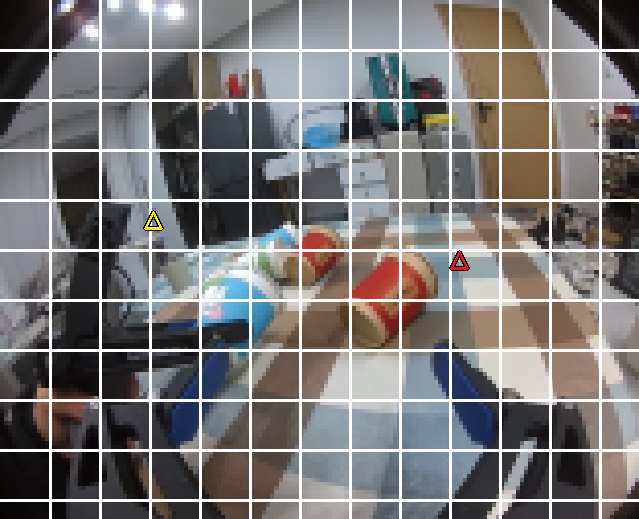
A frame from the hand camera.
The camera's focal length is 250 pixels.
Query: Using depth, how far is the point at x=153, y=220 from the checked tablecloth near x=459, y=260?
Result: approximately 3.471 meters
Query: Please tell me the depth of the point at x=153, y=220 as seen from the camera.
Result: approximately 2.582 meters
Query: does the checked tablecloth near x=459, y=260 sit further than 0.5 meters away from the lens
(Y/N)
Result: N
